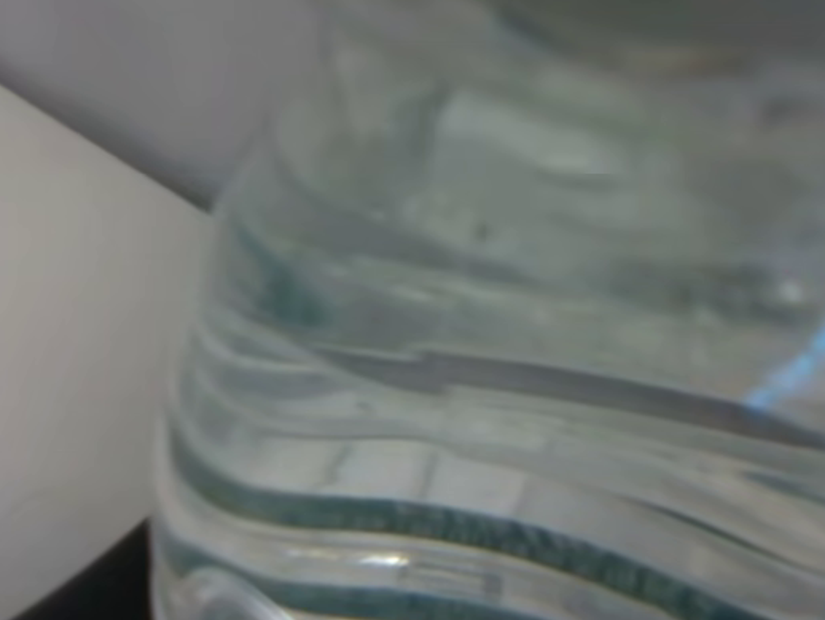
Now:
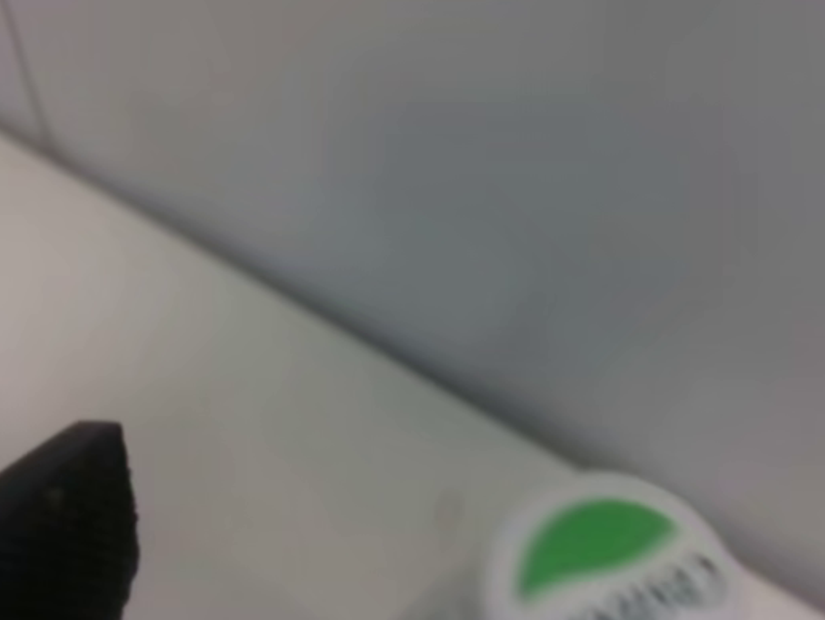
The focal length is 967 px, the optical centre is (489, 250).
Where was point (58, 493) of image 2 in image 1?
on the gripper
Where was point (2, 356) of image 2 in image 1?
out of view
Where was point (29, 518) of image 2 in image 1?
on the gripper
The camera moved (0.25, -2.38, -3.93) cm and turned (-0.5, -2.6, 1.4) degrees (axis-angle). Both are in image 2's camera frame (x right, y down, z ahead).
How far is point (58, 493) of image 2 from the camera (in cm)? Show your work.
Same point in image 1: it moves with the camera, so can't triangulate
Depth ≈ 9.4 cm
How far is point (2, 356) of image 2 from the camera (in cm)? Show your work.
Same point in image 1: out of view, so can't triangulate
Depth ≈ 34.9 cm
